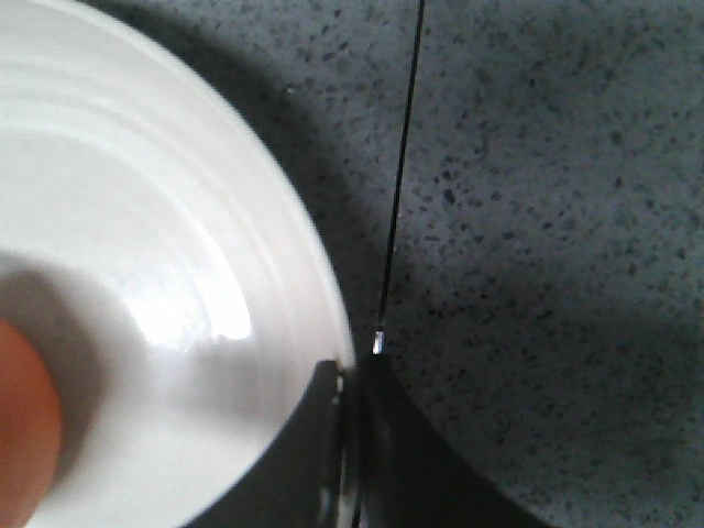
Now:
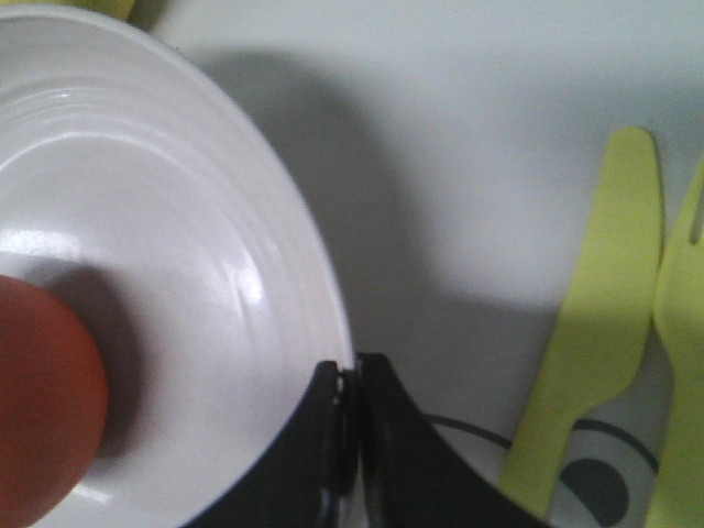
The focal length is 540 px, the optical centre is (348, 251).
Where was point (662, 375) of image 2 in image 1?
out of view
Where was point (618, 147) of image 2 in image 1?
out of view
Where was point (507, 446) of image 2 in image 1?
out of view
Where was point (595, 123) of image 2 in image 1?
out of view
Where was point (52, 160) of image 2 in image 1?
out of view
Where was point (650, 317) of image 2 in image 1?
out of view
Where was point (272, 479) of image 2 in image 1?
on the gripper
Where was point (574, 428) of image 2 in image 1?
out of view
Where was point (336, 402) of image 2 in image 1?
on the gripper
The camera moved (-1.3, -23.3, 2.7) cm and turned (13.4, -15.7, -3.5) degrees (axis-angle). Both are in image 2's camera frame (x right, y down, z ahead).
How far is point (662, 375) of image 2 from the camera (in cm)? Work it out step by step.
Same point in image 1: out of view, so can't triangulate
Depth by eye ≈ 13.8 cm
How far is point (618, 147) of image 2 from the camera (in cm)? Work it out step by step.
Same point in image 1: out of view, so can't triangulate
Depth by eye ≈ 15.3 cm
